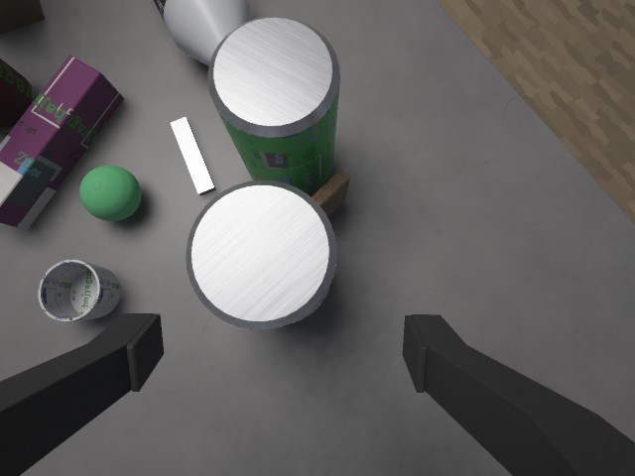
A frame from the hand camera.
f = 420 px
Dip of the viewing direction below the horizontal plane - 80 degrees
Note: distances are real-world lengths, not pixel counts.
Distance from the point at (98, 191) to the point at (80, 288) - 7.7 cm
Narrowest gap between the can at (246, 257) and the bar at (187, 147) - 4.5 cm
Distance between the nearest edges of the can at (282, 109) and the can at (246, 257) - 1.8 cm
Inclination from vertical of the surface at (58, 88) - 90 degrees
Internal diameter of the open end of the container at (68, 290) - 3.7 cm
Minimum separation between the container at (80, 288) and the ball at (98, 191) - 3.1 cm
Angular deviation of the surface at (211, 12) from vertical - 61 degrees
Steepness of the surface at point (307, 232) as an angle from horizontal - 0 degrees
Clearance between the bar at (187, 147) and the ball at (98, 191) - 3.7 cm
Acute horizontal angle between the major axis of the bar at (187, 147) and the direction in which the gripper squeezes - 66 degrees
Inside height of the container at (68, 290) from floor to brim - 3.0 cm
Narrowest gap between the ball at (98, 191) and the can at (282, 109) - 7.8 cm
